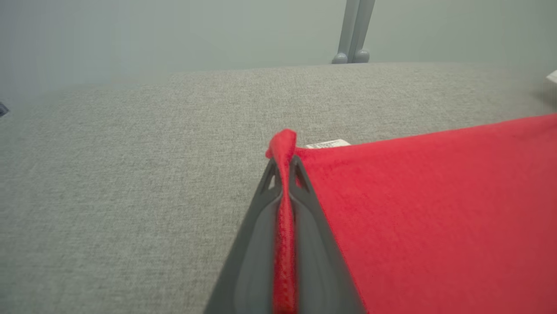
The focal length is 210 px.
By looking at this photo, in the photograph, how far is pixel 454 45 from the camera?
0.568 meters

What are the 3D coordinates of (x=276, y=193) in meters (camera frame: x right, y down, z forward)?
(-0.001, 0.017, 0.080)

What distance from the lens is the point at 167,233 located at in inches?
4.57

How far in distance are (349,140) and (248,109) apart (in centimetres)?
9.2

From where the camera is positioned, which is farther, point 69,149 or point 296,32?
point 296,32

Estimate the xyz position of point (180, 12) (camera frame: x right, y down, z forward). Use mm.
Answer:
(-219, -297, 457)

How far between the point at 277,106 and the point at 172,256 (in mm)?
138

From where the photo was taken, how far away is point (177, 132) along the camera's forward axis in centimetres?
17.3

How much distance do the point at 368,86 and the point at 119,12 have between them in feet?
1.795

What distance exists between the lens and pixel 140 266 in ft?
0.345

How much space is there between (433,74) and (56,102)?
427 mm

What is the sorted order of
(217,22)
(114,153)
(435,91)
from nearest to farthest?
(114,153), (435,91), (217,22)

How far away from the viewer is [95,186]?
0.456ft

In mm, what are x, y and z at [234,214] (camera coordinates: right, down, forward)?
(-26, 39, 123)

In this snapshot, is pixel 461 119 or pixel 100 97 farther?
pixel 100 97

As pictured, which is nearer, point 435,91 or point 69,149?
point 69,149

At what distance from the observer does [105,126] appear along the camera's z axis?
183 mm

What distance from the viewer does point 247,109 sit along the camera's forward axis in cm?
19.3

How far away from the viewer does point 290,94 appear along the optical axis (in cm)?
20.8

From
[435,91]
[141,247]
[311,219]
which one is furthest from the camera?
[435,91]

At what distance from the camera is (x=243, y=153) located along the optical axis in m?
0.155

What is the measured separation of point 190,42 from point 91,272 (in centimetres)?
52.7

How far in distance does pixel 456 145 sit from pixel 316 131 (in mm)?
96
